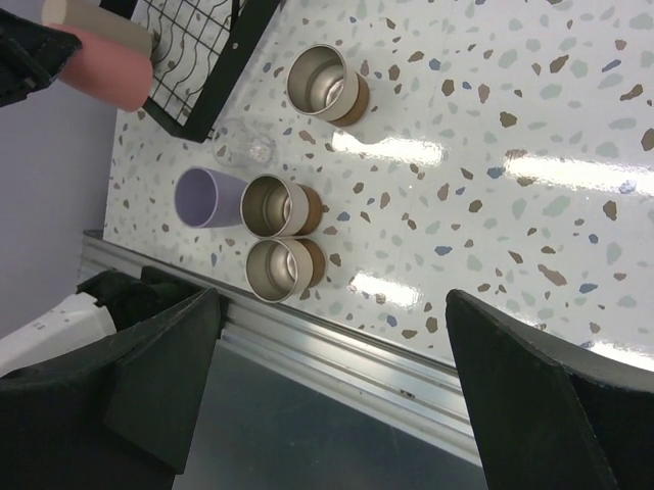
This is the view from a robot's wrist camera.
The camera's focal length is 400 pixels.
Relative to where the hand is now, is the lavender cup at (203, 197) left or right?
Looks like left.

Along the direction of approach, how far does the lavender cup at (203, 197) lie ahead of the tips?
Still 32.2 cm.

